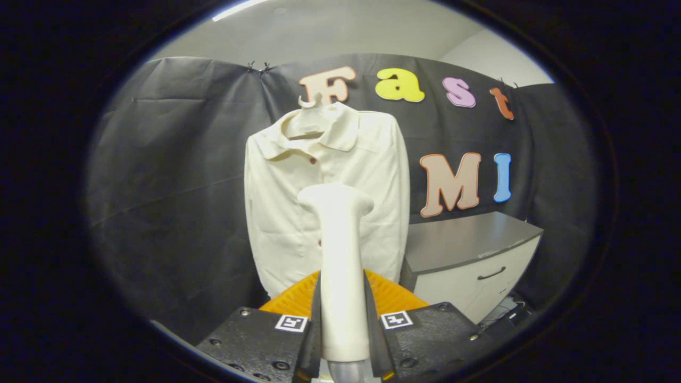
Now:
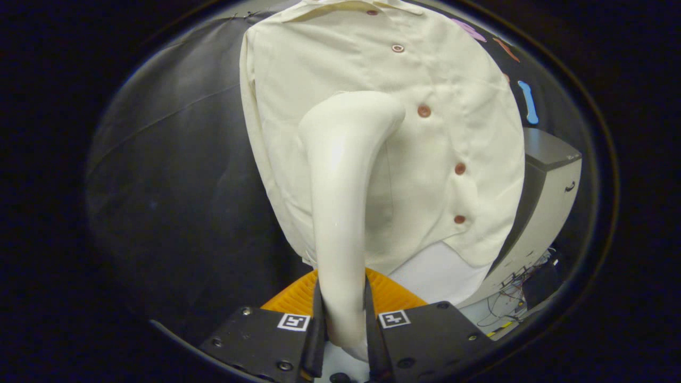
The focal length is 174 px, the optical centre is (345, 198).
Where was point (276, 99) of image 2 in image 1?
[259, 221]
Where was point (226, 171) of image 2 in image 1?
[232, 236]
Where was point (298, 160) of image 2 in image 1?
[266, 251]
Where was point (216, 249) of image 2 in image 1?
[216, 277]
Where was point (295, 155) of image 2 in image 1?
[265, 249]
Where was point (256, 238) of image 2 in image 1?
[241, 277]
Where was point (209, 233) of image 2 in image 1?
[215, 267]
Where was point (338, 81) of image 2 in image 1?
[285, 221]
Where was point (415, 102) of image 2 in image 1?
[317, 237]
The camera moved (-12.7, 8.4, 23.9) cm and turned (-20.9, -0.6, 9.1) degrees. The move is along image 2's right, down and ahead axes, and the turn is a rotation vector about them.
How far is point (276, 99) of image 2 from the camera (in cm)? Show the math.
In image 1: (259, 221)
Lens distortion: too large to triangulate
Estimated depth ≈ 15.7 cm
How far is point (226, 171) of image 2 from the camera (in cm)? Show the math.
In image 1: (232, 236)
Lens distortion: too large to triangulate
Estimated depth ≈ 29.4 cm
